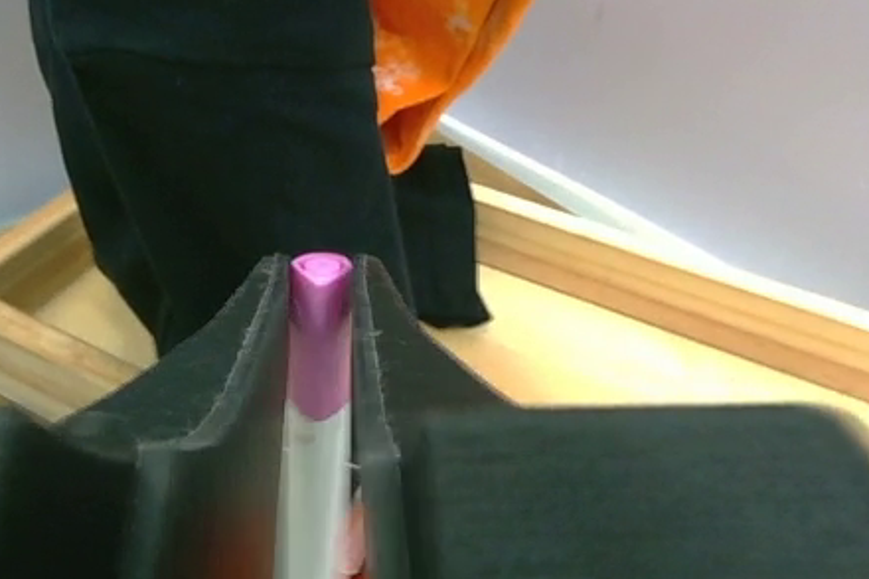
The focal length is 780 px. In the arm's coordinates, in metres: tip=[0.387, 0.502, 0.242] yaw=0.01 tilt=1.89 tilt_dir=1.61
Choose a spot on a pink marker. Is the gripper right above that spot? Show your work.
Pink marker: at (316, 408)
Going straight down, the gripper lands at: (319, 276)
Gap right in the picture ≈ 0.001 m
Gap up in the picture ≈ -0.014 m
Picture right, in the arm's axes = (cos(yaw), sin(yaw)) = (cos(0.01), sin(0.01)) = (1.000, 0.010)
Picture up, in the arm's axes = (-sin(yaw), cos(yaw)) = (-0.010, 1.000)
Move = gap right × picture right + gap up × picture up = 0.001 × (1.000, 0.010) + (-0.014) × (-0.010, 1.000) = (0.001, -0.014) m
Target = tip + move = (0.387, 0.502) + (0.001, -0.014) = (0.388, 0.488) m
Distance to move = √(0.001² + (-0.014)²) = 0.014 m
Lined up (within 0.02 m)? 0.014 < 0.02, so yes
